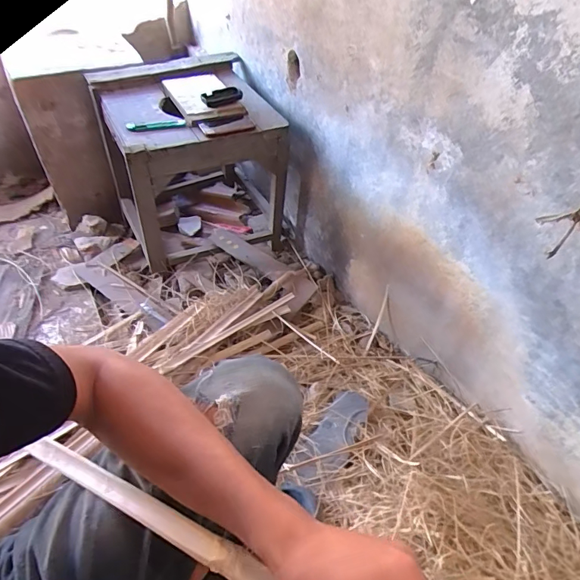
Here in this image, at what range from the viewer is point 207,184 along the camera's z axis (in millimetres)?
1623

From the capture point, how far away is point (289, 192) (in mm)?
1349

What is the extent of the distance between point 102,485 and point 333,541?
0.831 ft

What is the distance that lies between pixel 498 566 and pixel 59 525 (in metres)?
0.685

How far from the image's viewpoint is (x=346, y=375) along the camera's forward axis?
1077 mm

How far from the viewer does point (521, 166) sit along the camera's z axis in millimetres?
662

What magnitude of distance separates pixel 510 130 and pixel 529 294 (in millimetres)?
273

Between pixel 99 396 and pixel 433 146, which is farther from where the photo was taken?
pixel 433 146

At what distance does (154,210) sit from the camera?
1.426 meters

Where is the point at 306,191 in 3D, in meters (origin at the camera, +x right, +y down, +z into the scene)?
(0.050, -0.299, 1.300)

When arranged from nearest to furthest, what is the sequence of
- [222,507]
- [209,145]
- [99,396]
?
[222,507], [99,396], [209,145]

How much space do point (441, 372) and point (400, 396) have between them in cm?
11.8

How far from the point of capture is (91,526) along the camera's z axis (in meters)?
0.417

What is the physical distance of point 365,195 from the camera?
1.030 meters

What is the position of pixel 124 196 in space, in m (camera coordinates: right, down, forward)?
(-0.563, -0.317, 1.460)

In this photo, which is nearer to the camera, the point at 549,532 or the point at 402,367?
the point at 549,532

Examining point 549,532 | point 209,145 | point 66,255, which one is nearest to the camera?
point 549,532

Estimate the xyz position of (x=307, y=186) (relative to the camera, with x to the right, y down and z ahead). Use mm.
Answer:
(52, -308, 1278)

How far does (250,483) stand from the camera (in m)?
0.329

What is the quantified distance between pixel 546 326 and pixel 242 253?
2.954 feet

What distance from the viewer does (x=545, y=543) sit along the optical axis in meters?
0.770

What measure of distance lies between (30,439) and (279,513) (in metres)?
0.213

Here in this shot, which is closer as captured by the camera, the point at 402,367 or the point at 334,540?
the point at 334,540
